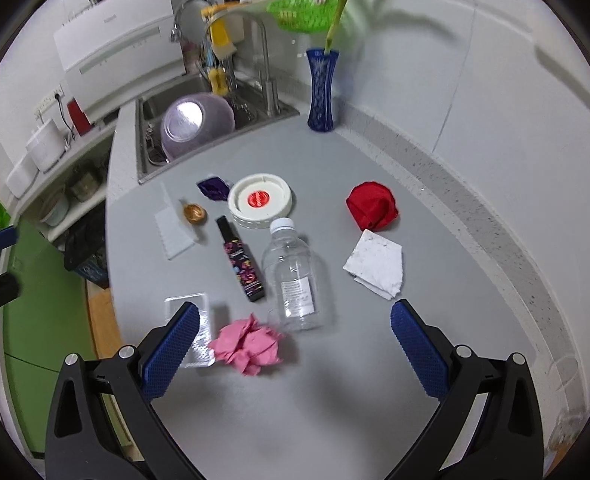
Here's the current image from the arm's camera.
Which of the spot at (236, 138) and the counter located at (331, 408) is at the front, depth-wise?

counter located at (331, 408)

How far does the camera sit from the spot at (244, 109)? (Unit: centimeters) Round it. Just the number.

53

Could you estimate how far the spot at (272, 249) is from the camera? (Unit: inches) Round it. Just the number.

12

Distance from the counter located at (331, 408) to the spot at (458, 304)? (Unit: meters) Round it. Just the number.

0.21

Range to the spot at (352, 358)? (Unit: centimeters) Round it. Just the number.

23

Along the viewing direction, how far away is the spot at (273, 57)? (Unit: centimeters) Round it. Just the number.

52

